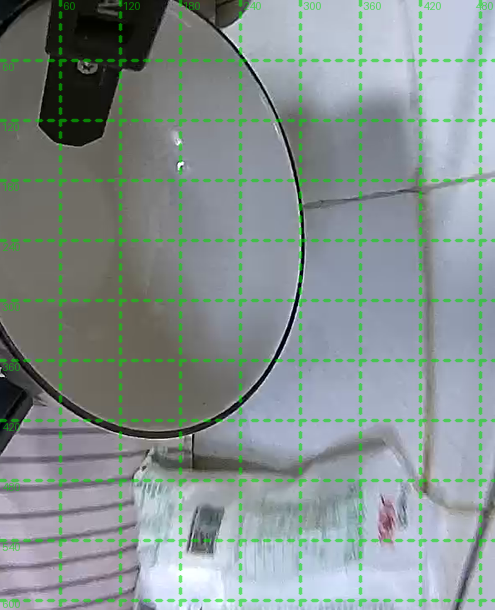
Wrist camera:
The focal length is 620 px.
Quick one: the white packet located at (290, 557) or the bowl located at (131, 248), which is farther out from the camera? The white packet.
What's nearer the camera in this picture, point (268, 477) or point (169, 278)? Point (169, 278).
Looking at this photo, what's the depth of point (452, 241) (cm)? About 28.1cm.
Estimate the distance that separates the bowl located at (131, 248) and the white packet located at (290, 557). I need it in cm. About 16.6cm.
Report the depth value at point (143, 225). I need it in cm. About 18.3cm.
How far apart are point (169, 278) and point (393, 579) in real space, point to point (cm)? About 18.2cm.
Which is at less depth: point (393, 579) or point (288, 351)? Point (393, 579).
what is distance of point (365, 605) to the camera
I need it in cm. About 26.3cm.
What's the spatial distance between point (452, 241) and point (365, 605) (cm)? About 17.5cm.
